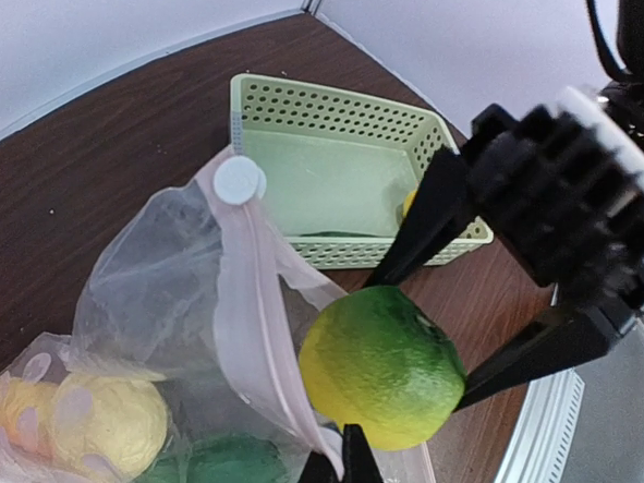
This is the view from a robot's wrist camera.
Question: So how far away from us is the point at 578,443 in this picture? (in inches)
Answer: Approx. 16.0 inches.

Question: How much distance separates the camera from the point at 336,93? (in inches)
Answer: Approx. 16.6 inches.

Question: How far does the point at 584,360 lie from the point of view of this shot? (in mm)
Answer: Approx. 103 millimeters.

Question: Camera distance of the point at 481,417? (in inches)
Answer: Approx. 14.7 inches.

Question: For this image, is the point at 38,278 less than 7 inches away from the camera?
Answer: No.

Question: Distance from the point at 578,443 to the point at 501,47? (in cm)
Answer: Approx. 67.5 centimeters.

